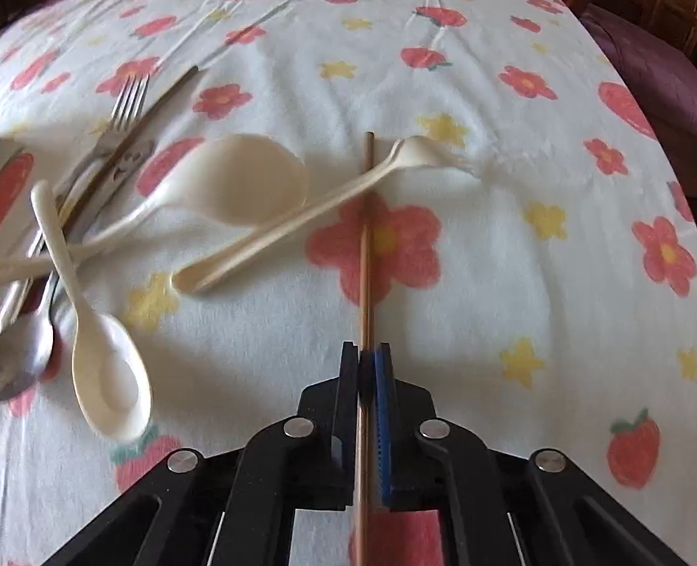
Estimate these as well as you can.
Input: Depth of point <355, 530> from the viewer, in cm? Answer in a sentence.
Output: It's 10.4 cm away.
Input: Need depth of point <464, 248> from the camera. [cm] Tell me briefly.
Output: Roughly 15.3 cm from the viewpoint.
Input: How far is point <314, 245> from me, looking through this camera, in cm? Answer in a sentence.
Output: It's 15.3 cm away.
Input: Please tell me the depth of point <406, 200> as seen from the camera. [cm] Tell me briefly.
Output: Somewhere near 16.4 cm.
Input: What's the depth to point <73, 253>, in cm? Answer in a sentence.
Output: It's 14.4 cm away.
Input: How far into the scene is point <373, 124>, counting from the camera, in cm? Tell me briefly.
Output: 18.8 cm from the camera.
Input: Are the camera and point <534, 484> less than 4 cm apart?
Output: No.
Input: Estimate the distance that separates point <373, 124> and point <314, 245>. [cm] Tell me briefly.
Output: 8.3 cm
